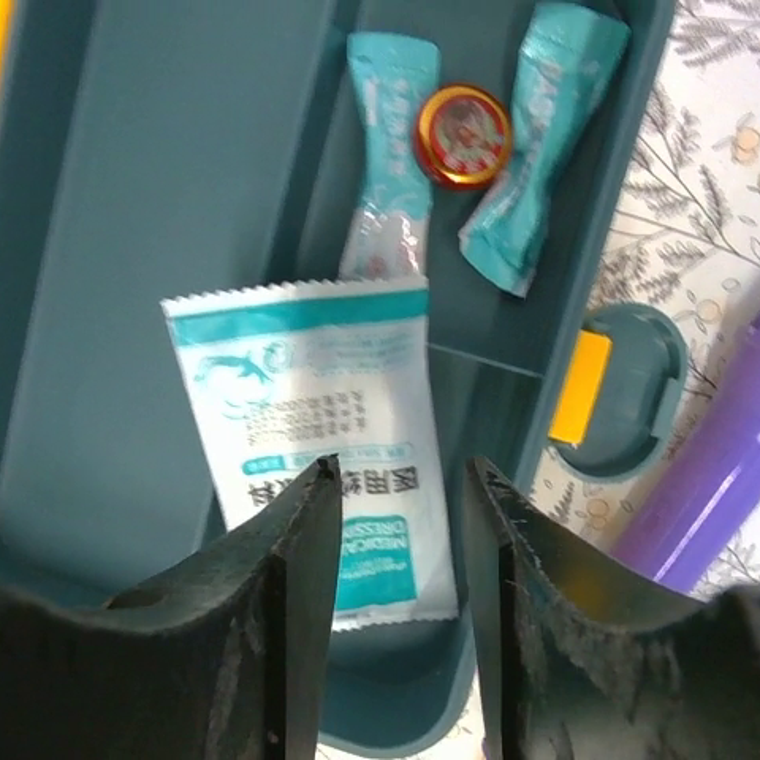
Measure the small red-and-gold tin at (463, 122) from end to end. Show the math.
True span: about 2.6 cm
Edge pixels: (463, 84), (463, 190)
Apparent span = 190 - 84 = 106 px
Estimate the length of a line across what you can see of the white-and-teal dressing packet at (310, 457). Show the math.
True span: about 6.1 cm
Edge pixels: (209, 467), (439, 445)
Apparent span = sqrt((439 - 209)^2 + (467 - 445)^2) = 231 px
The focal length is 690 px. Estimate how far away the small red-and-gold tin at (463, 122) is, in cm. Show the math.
Distance from the camera = focal length * true span / apparent span = 690 * 2.6 / 106 = 16.9 cm
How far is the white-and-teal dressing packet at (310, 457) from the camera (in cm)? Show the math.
Distance from the camera = focal length * true span / apparent span = 690 * 6.1 / 231 = 18.2 cm
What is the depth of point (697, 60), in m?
0.272
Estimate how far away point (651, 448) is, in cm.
18.5
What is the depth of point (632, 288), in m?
0.283
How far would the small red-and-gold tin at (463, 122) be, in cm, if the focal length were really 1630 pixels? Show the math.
Distance from the camera = focal length * true span / apparent span = 1630 * 2.6 / 106 = 40.0 cm
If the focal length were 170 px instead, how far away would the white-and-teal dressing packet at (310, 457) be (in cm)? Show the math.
Distance from the camera = focal length * true span / apparent span = 170 * 6.1 / 231 = 4.5 cm
